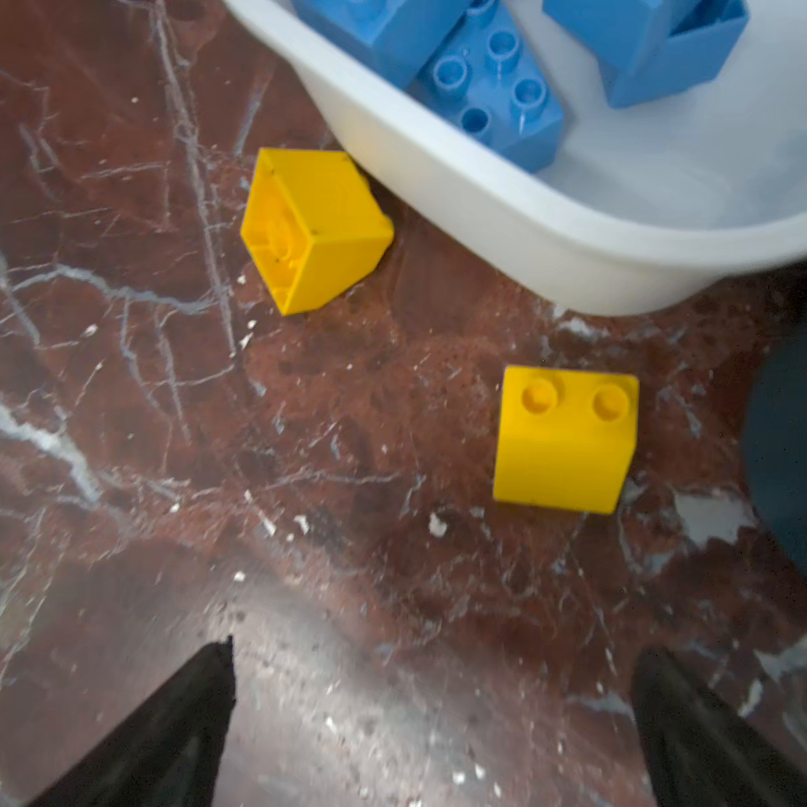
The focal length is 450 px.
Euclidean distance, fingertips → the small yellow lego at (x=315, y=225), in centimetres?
10.5 centimetres
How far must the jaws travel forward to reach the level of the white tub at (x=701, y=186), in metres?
0.085 metres
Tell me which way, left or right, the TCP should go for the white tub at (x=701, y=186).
Right
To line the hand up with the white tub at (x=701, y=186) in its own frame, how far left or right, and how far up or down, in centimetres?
Right: 8.0 centimetres, then up: 8.2 centimetres
